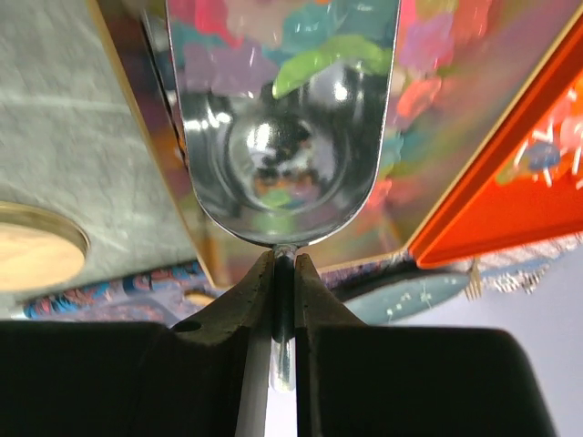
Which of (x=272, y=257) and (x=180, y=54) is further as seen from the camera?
(x=272, y=257)

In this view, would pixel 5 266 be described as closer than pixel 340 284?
Yes

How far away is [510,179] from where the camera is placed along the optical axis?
24.7 centimetres

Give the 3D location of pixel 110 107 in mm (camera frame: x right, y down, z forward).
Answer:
(-75, -43, 141)

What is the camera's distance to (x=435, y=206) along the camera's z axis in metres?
0.172

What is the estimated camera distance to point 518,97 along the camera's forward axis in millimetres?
117

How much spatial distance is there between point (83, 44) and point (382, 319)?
516 mm

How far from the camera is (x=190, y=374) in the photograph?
0.141 ft

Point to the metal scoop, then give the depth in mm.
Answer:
(282, 155), 109 mm

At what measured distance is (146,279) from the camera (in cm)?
26.4

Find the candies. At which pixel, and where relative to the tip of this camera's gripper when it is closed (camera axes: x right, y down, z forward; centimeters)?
[319, 55], offset (1.1, -6.3, -5.1)

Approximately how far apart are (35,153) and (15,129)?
0.55 inches

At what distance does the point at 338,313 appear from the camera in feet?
0.275

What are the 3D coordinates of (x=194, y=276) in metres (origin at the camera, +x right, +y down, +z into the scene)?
(-0.078, 0.044, 0.267)

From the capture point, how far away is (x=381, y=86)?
10.2 cm

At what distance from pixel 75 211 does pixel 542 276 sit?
26.24 inches

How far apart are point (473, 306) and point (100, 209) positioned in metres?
0.673

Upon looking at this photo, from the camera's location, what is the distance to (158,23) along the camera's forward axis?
11.1 centimetres

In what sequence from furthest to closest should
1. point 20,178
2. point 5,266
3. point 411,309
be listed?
point 411,309
point 5,266
point 20,178
